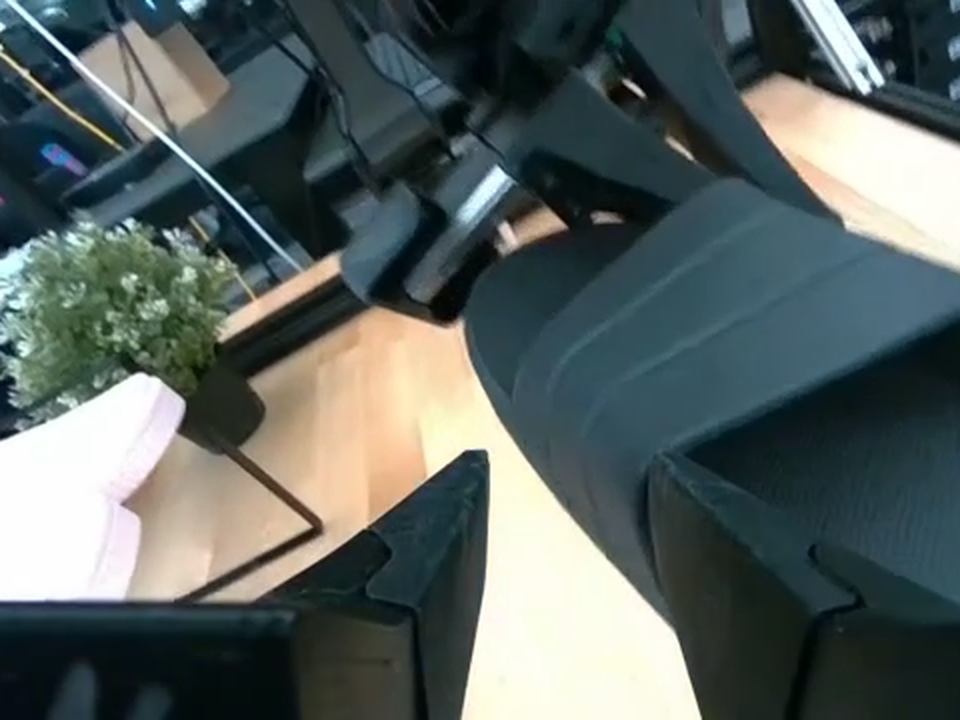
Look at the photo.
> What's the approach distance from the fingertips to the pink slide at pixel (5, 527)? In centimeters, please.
13.9
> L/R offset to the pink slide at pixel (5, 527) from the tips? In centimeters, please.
23.1 to the left
